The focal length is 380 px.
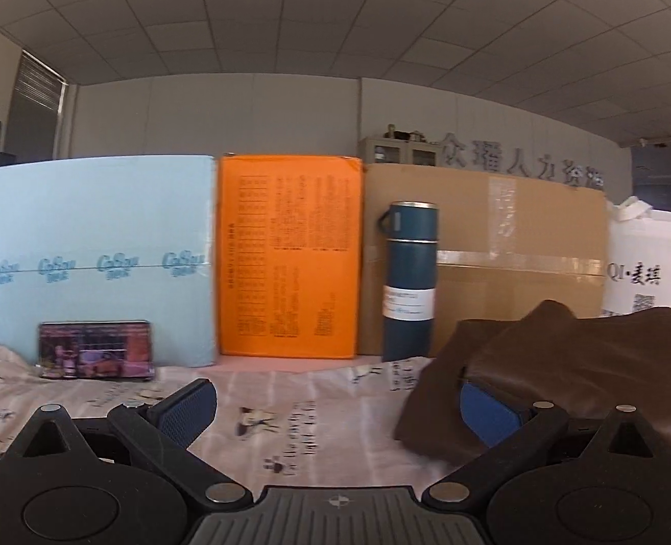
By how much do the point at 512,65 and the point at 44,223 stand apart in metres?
3.951

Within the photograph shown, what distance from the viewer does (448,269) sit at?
1.730 ft

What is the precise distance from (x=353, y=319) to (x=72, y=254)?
0.388 metres

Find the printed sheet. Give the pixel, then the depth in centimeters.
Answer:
(297, 425), 30.2 centimeters

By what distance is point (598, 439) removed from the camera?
6.2 centimetres

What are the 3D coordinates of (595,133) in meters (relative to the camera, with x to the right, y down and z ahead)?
(3.801, -2.098, 4.382)

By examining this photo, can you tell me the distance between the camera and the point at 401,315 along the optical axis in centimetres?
45.8

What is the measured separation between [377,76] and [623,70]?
8.692 ft

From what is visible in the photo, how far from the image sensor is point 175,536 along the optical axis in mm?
42

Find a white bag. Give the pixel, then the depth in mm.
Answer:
[650,267], 521 mm

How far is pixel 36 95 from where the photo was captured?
8.539 feet

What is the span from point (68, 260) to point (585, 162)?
19.098 ft

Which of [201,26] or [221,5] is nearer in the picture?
[221,5]

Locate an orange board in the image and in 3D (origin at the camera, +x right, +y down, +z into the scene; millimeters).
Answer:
(287, 256), at (-65, -22, 520)

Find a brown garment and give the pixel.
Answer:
[583, 385]

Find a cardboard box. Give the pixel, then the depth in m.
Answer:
(517, 262), 0.523 m

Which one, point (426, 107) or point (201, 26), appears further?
point (426, 107)

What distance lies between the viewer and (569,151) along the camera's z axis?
14.365 ft

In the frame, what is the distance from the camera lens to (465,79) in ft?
11.881

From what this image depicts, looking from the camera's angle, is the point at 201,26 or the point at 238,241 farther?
the point at 201,26

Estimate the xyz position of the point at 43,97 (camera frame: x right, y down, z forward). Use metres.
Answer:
(-2.971, -1.841, 2.741)

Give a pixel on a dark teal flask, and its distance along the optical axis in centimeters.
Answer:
(409, 283), 45.3 centimeters

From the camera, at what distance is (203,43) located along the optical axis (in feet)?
9.694
